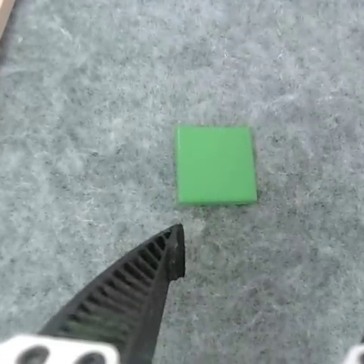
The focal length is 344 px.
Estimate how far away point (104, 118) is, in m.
0.164
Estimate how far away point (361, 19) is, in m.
0.205
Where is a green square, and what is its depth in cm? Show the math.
Location: (216, 164)
Opposite edges: (176, 164), (254, 164)
Size in pixels = 254 − 176 = 78 px
True size ≈ 3.7 cm
Depth = focal length × true size ÷ size in pixels = 344 × 3.7 ÷ 78 = 16.3 cm
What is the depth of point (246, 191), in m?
0.157
